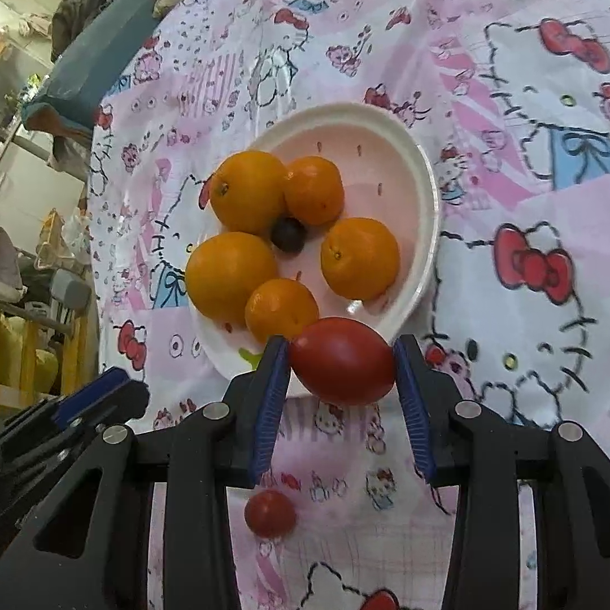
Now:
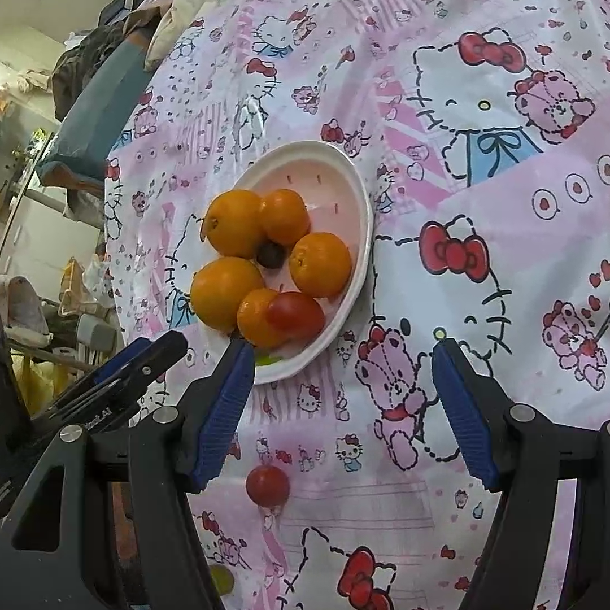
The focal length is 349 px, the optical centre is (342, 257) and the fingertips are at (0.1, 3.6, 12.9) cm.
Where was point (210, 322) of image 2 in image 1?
[205, 308]
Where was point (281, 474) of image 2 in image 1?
[287, 500]
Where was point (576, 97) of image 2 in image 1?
out of view
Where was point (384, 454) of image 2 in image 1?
[424, 494]
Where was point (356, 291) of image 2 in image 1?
[414, 299]
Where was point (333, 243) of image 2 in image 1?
[382, 235]
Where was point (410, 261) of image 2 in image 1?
[481, 269]
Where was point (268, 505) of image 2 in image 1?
[266, 532]
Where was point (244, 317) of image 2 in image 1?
[256, 312]
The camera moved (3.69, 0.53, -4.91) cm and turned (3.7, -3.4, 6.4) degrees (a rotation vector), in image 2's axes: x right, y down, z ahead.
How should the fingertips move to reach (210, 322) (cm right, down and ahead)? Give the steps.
Match in image 1: (205, 308)
Lens distortion: too large to triangulate
Depth: about 26.6 cm
Right of the camera: about -10.7 cm
Down from the camera: about 5.2 cm
Offset = (right, down, depth) - fingertips = (-10.7, 5.2, 26.6) - (0.1, 3.6, 12.9) = (-10.8, 1.6, 13.7) cm
Between the fingers? no
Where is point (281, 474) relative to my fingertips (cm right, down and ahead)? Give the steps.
Match in image 1: (287, 500)
Lens distortion: too large to triangulate
Depth: about 20.9 cm
Right of the camera: about -4.2 cm
Down from the camera: about 15.3 cm
Offset = (right, down, depth) - fingertips = (-4.2, 15.3, 20.9) - (0.1, 3.6, 12.9) = (-4.3, 11.7, 8.0) cm
Between the fingers? no
